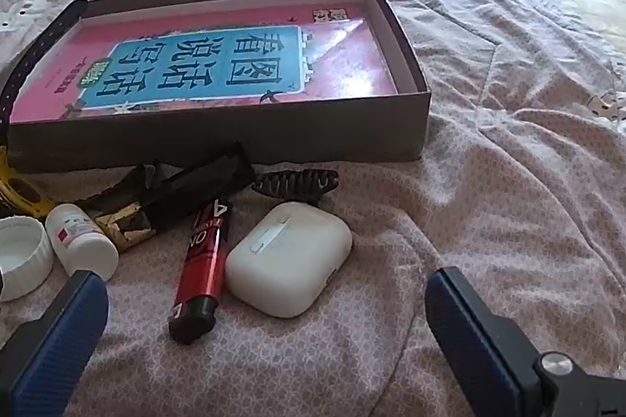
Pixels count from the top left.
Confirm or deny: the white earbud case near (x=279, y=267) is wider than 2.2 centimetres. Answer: yes
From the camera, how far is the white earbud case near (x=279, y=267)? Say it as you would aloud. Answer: eighteen centimetres
